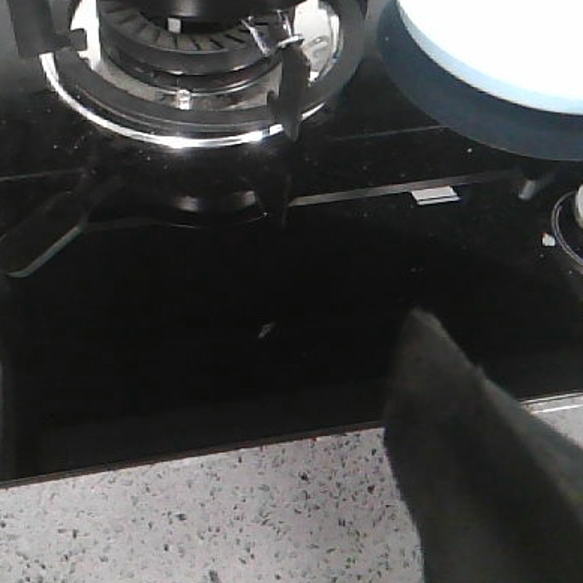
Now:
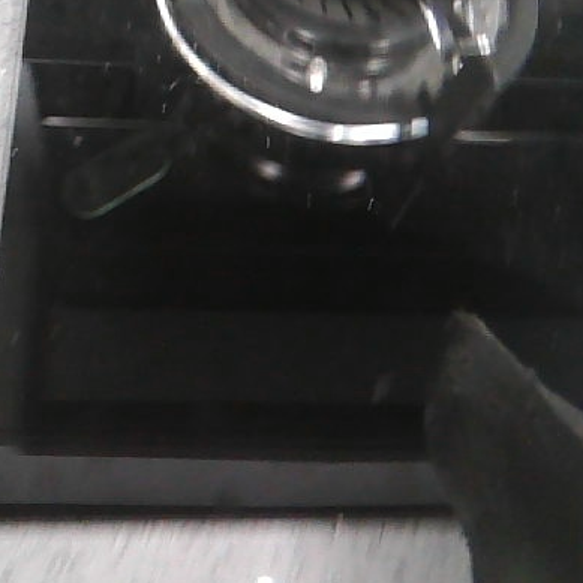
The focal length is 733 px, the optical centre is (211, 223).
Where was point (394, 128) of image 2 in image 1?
[258, 134]
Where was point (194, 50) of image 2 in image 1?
[78, 100]
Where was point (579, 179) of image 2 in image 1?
[419, 149]
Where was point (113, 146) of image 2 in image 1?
[15, 184]
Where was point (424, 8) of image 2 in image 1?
[250, 26]
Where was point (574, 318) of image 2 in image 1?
[430, 256]
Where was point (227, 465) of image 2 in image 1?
[136, 419]
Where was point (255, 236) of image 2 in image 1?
[145, 234]
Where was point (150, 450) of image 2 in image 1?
[66, 418]
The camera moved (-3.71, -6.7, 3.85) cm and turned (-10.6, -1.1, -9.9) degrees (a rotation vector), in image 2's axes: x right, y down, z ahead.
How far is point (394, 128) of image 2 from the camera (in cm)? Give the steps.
In image 1: (258, 134)
Lens distortion: small
Without the rotation = (258, 134) rotated by (10.6, 1.1, 9.9) degrees = (302, 3)
Parallax in y = 3 - 128 = -125 px
Pixels from centre = 3 - 223 = -220 px
Depth = (focal length × move down - pixels from centre × move ahead) / parallax = (733 × (-6.7) - (-220) × 3.85) / (-125) = (-4911.1 - (-847)) / (-125) = -4064.1 / (-125) = 32.5 cm
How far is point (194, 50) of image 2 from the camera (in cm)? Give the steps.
In image 1: (78, 100)
Lens distortion: small
Without the rotation = (78, 100) rotated by (10.6, 1.1, 9.9) degrees = (122, -66)
Parallax in y = -66 - 50 = -116 px
Pixels from centre = -66 - 223 = -289 px
Depth = (focal length × move down - pixels from centre × move ahead) / parallax = (733 × (-6.7) - (-289) × 3.85) / (-116) = (-4911.1 - (-1112.65)) / (-116) = -3798.45 / (-116) = 32.7 cm
